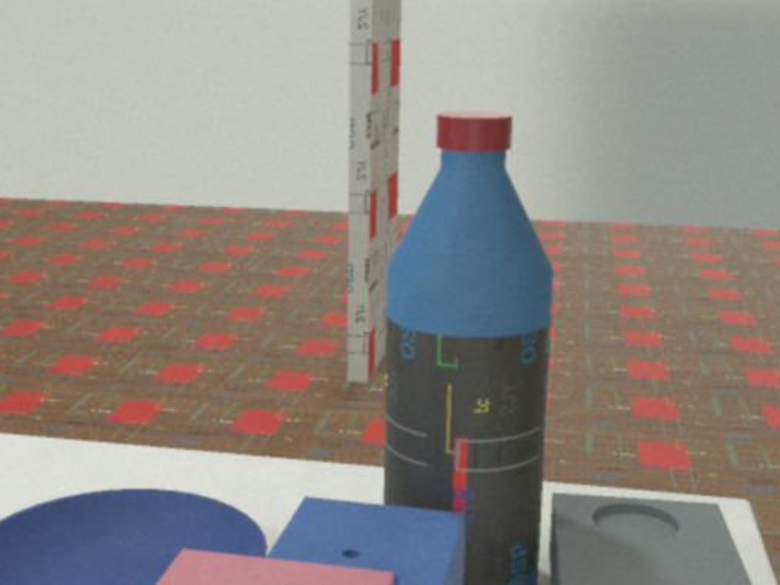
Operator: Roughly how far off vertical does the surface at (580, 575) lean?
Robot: 90 deg
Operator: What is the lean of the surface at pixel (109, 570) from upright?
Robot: 90 deg
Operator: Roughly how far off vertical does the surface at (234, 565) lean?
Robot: 90 deg
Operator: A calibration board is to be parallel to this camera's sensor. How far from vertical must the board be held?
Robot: 14 deg
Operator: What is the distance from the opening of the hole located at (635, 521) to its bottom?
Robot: 0.5cm
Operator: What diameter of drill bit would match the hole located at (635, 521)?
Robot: 3.7cm
